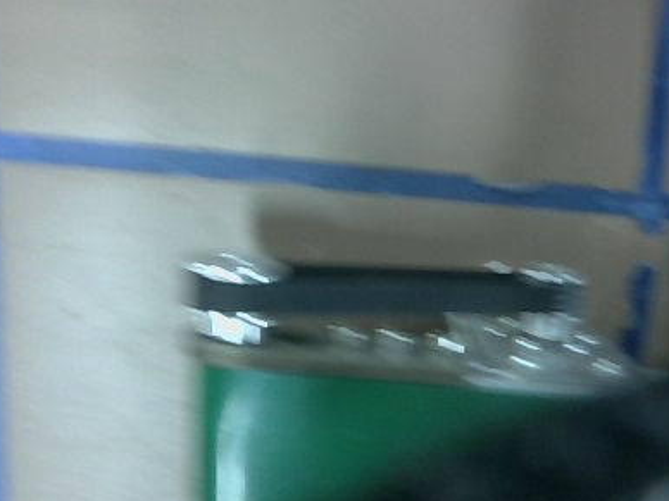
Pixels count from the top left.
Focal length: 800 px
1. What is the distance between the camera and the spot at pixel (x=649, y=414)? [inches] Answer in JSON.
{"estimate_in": 6.9}
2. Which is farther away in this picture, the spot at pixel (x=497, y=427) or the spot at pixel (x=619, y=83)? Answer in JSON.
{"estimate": "spot at pixel (x=619, y=83)"}
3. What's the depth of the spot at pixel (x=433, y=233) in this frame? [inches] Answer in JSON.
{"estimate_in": 11.4}
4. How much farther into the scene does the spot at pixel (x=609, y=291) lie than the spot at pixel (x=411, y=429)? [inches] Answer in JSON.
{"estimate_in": 2.5}
